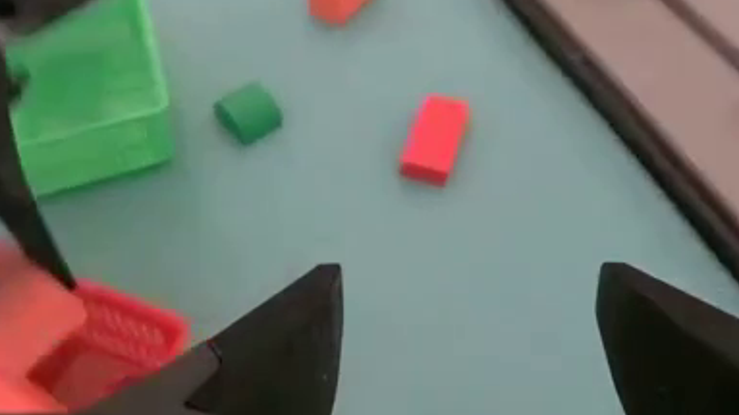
### Once the image is turned upside down by a half-turn rotation, is the red bar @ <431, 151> on the right or left of the green bar block @ <246, 109>?
left

### If a spotlight sweeping sideways lit the green bar block @ <246, 109> first and then the red bar, which way was it moving, left or right?
right

